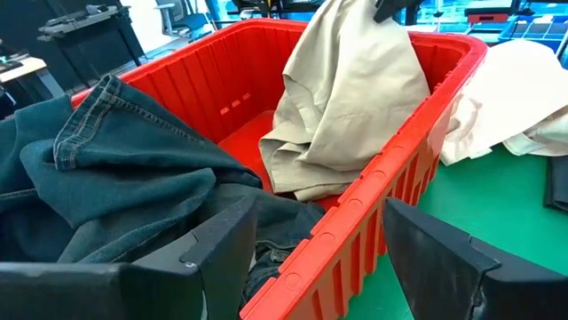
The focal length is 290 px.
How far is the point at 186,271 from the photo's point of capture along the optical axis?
2.26 inches

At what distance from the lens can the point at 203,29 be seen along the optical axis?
377.1 cm

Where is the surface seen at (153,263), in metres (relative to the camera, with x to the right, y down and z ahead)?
(-0.029, 0.022, 0.061)

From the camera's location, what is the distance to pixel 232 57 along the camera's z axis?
1.894ft

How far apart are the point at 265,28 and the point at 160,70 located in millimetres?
212

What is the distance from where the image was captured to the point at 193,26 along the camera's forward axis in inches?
144.52

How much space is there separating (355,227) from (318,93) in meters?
0.28

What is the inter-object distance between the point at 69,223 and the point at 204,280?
1.014 feet

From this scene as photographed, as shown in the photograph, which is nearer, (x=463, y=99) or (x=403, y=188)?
(x=403, y=188)

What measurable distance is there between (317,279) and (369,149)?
0.28 meters

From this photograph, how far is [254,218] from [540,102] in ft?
1.58

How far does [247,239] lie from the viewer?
0.09 m

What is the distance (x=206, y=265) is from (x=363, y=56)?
1.219ft

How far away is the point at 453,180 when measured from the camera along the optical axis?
0.47 metres

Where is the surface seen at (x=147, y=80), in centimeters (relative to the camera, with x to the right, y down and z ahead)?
(-22.6, -13.4, 46.6)

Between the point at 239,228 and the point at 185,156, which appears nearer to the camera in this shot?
the point at 239,228

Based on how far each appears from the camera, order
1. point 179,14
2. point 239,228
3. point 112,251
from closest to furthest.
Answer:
point 239,228
point 112,251
point 179,14

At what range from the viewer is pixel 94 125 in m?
0.38

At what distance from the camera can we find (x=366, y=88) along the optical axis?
38.2 cm

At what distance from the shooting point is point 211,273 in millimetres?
65

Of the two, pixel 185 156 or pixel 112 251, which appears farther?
pixel 185 156

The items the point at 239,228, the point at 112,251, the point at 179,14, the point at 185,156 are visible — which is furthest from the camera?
the point at 179,14

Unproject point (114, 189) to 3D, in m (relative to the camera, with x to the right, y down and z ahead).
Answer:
(-0.183, 0.029, 0.305)
